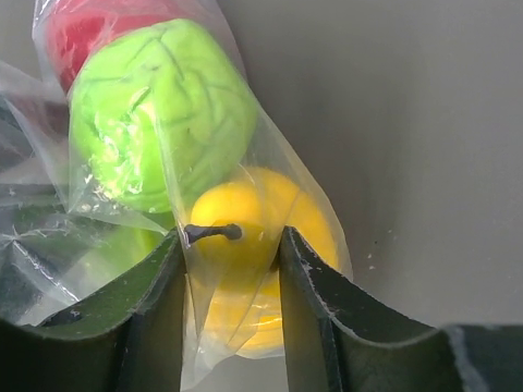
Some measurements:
Q: Tell me how wide the green fruit at column 161, row 99 is. (Unit: centimetres) Use a full sentence.
A: Width-wise, the green fruit at column 161, row 99 comes in at 6.2 cm.
Q: How far is the red fruit at column 110, row 0 to the green fruit at column 161, row 99 (centimetres)? Use a full sentence.
A: A string stretched from the red fruit at column 110, row 0 to the green fruit at column 161, row 99 would measure 8.3 cm.
Q: From the camera, how far is the yellow fruit at column 260, row 201 (centimetres)? Use a full sentence.
A: The depth of the yellow fruit at column 260, row 201 is 14.0 cm.
